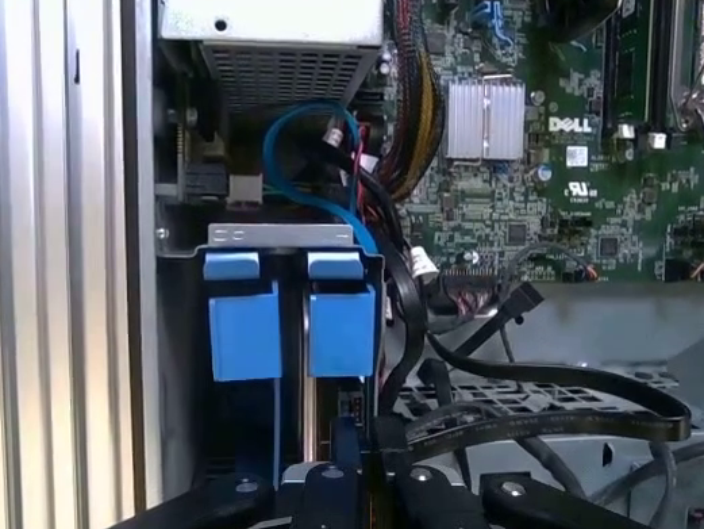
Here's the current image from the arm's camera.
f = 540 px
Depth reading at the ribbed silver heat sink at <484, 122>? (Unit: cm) 30.1
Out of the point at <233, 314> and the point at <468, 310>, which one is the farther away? point at <468, 310>
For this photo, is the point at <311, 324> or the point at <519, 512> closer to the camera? point at <519, 512>
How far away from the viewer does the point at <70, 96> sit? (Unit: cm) 29.3
